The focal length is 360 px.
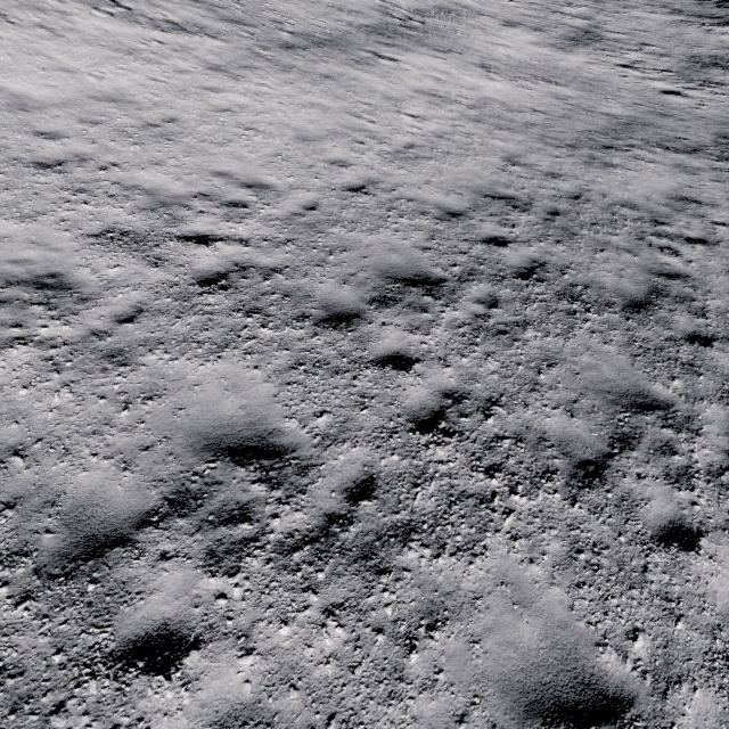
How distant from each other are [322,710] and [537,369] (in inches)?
196

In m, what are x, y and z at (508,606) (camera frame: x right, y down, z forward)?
(1.49, 2.51, 3.77)

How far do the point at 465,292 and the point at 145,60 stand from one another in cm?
1039

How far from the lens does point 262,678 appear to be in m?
3.18

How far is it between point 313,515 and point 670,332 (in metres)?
7.15

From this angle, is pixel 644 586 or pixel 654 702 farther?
pixel 644 586

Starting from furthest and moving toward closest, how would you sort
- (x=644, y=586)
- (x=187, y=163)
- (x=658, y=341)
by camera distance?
(x=187, y=163) > (x=658, y=341) > (x=644, y=586)

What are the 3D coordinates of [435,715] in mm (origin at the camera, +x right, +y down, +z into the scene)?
(624, 3082, 3197)

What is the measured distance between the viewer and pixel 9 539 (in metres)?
3.52

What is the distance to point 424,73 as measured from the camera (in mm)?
12852

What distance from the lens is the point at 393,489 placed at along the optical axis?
432cm

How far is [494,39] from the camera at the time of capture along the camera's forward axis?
55.2ft

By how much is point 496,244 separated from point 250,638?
7660mm

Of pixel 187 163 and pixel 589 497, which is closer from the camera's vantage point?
pixel 589 497

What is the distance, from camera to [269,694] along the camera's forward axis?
3.13 metres

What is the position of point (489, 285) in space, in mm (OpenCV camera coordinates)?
(2338, -1484, 6832)

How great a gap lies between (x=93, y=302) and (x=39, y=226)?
6.48 ft

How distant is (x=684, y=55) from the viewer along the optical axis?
20.5 metres

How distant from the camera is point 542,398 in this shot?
214 inches

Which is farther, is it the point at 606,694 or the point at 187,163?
the point at 187,163

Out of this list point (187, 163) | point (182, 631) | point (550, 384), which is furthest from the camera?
point (187, 163)

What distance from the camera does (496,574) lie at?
394 cm

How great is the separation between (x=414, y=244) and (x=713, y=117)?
16824mm
